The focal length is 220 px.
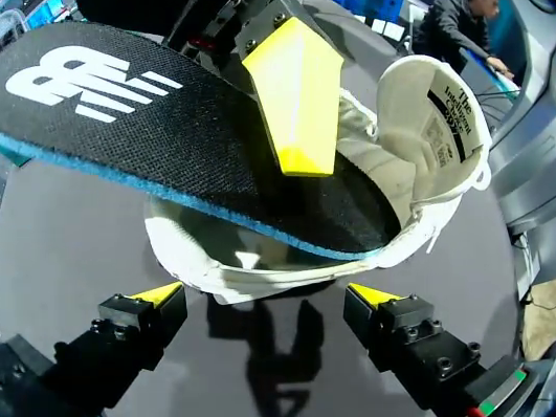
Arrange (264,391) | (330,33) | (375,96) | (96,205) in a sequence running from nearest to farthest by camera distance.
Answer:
(264,391), (96,205), (375,96), (330,33)

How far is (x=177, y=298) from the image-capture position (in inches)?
3.81

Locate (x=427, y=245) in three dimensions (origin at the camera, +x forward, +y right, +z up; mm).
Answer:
(196, 161, -40)

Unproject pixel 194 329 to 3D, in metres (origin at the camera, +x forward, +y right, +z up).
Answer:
(0.165, -0.074, -0.107)

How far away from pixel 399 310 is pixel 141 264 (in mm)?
214

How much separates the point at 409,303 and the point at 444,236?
0.196 metres

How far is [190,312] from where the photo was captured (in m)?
0.171

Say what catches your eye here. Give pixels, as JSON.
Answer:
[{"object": "tongue", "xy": [435, 115]}]

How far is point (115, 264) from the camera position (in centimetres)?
18.1

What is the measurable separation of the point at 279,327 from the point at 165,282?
0.110m

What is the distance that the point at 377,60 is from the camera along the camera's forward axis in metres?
0.327

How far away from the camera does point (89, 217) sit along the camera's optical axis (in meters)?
0.197

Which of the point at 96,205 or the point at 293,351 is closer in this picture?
the point at 293,351

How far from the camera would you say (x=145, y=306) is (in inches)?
2.52

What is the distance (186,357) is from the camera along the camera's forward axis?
154 mm

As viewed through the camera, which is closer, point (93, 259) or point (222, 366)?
point (222, 366)

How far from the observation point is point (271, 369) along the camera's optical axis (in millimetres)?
155

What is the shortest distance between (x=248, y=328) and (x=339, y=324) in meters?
0.080
